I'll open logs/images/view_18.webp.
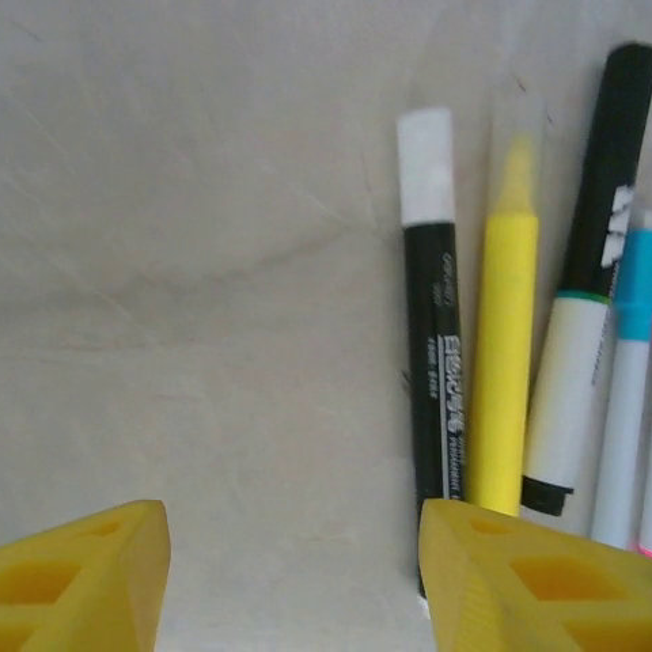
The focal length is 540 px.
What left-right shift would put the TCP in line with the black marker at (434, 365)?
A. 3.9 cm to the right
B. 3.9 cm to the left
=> A.
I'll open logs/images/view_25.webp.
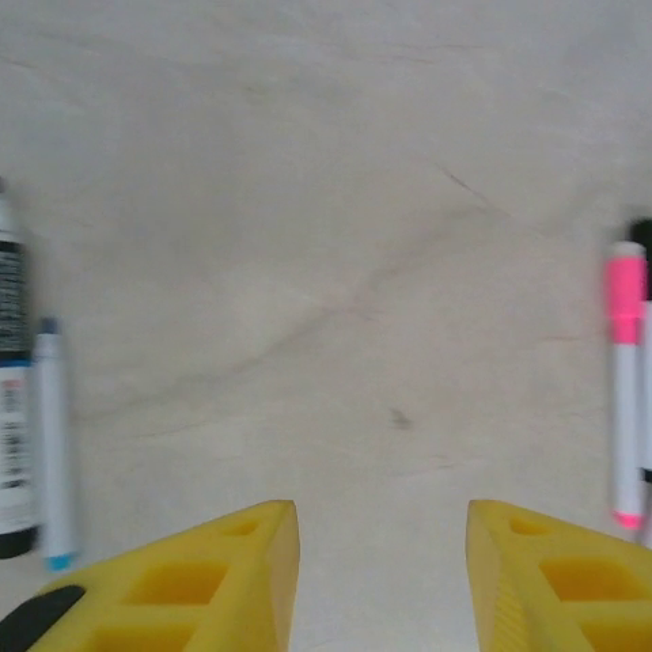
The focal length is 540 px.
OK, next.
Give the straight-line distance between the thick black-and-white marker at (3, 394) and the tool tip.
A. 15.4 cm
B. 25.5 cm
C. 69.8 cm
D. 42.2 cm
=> A.
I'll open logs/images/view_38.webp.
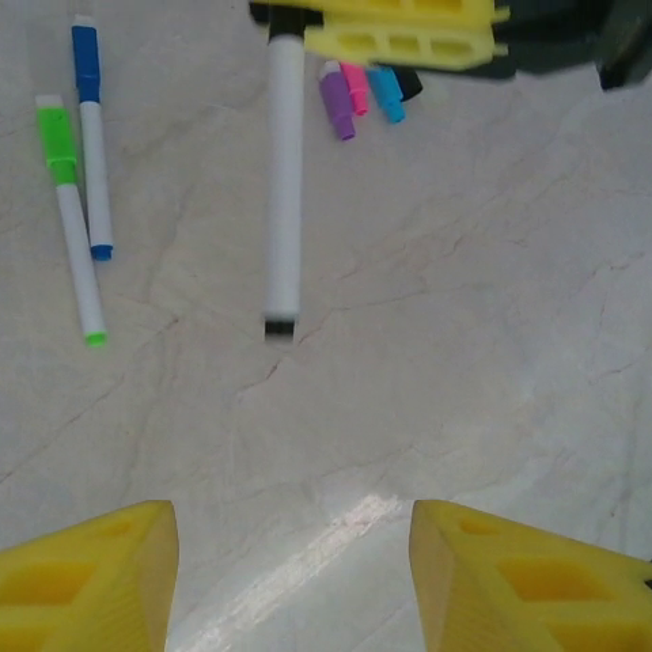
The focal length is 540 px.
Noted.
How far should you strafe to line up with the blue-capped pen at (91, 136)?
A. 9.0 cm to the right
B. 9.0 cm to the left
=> B.
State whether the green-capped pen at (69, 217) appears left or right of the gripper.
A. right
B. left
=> B.
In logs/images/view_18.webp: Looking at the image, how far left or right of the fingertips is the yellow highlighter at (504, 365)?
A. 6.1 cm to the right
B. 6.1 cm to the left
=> A.
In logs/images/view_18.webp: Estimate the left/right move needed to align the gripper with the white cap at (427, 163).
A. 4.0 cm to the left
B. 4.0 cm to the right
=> B.
